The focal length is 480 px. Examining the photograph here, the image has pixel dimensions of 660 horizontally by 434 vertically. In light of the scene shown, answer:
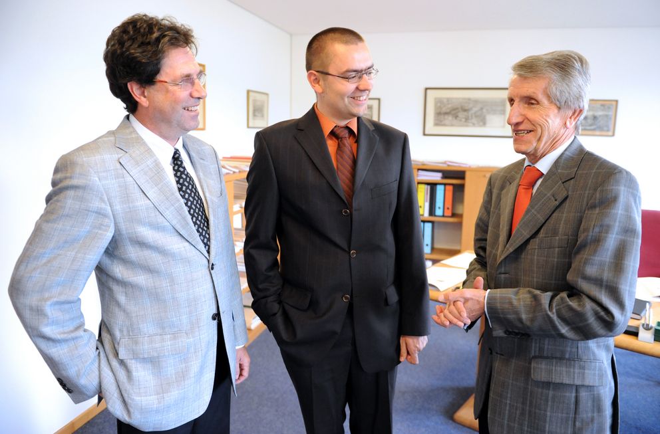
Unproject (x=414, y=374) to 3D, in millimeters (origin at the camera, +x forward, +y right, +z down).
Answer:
(3279, 585, 1087)

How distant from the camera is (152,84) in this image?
1.34 m

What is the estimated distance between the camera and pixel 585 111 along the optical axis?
1.36 metres

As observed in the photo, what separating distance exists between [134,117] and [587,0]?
12.9 ft

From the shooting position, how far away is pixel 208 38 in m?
3.78

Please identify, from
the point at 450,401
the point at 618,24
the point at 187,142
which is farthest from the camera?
the point at 618,24

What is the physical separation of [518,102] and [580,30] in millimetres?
4370

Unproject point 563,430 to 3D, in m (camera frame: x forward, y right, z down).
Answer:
(1.28, 0.63, 0.58)

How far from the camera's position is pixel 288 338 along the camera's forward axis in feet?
5.24

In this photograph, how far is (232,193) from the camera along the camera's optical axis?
3.30 meters

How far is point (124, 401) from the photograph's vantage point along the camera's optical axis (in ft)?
4.22

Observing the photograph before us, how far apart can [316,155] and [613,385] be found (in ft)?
3.61

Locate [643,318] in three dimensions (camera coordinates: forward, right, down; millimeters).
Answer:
(2035, 1342, 435)

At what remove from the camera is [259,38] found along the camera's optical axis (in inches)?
186

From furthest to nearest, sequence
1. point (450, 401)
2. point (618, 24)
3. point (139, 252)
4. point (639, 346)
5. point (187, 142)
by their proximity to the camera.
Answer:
1. point (618, 24)
2. point (450, 401)
3. point (639, 346)
4. point (187, 142)
5. point (139, 252)

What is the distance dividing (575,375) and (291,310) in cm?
87

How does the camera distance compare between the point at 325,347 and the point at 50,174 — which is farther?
the point at 50,174

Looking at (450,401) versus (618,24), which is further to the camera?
(618,24)

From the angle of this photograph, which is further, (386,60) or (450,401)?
(386,60)

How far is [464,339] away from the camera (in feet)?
12.7

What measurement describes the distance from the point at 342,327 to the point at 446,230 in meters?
4.26

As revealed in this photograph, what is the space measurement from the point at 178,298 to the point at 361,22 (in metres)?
4.25

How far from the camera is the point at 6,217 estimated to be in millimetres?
2160
